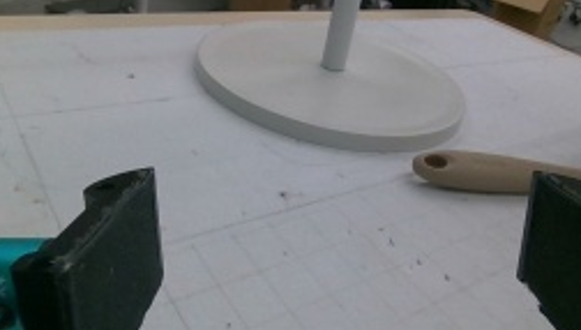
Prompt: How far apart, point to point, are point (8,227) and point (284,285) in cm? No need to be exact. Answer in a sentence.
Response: Going straight from point (8,227) to point (284,285) covers 12 centimetres.

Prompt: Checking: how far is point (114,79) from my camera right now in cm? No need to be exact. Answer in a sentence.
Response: Relative to the camera, point (114,79) sits at a depth of 34 centimetres.

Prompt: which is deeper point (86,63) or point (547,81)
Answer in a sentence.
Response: In this photo, of point (86,63) and point (547,81), the more distant one is point (547,81).

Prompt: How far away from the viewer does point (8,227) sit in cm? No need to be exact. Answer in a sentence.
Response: Along the camera's viewing axis, point (8,227) is 21 centimetres out.

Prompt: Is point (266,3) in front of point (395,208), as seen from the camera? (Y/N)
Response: N

